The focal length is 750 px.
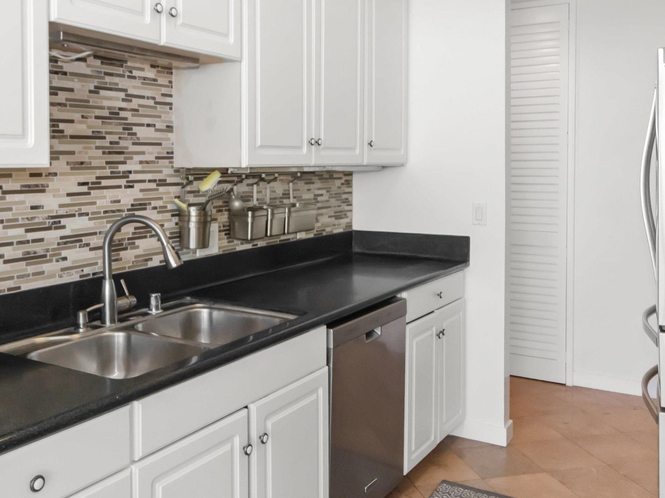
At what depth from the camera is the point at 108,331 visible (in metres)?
2.13

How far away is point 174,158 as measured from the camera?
106 inches

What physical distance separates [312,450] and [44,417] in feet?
3.56

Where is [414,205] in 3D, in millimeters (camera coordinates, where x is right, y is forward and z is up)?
(403, 3739, 207)

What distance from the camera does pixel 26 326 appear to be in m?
2.07

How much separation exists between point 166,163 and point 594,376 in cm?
309

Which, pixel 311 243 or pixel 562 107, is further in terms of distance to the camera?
pixel 562 107

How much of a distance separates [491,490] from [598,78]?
2526 millimetres

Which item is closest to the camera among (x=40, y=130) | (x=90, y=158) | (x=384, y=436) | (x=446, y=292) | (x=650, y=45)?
(x=40, y=130)

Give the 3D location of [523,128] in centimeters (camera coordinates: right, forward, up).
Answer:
(115, 466, 72)

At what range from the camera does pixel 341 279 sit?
3063mm

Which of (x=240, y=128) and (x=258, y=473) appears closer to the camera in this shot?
(x=258, y=473)

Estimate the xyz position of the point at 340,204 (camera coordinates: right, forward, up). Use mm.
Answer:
(35, 3789, 218)

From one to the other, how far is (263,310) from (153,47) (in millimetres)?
857

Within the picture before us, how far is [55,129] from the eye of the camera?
2195 mm

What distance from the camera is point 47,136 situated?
1764 mm

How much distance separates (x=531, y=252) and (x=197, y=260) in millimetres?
2576

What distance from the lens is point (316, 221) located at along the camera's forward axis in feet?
11.5

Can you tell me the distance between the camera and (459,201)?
3.62 meters

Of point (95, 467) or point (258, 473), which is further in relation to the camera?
point (258, 473)

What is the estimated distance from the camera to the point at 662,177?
2.03 meters

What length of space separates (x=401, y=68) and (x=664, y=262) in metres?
1.92

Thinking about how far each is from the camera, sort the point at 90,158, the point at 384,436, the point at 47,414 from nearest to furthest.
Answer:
the point at 47,414 → the point at 90,158 → the point at 384,436
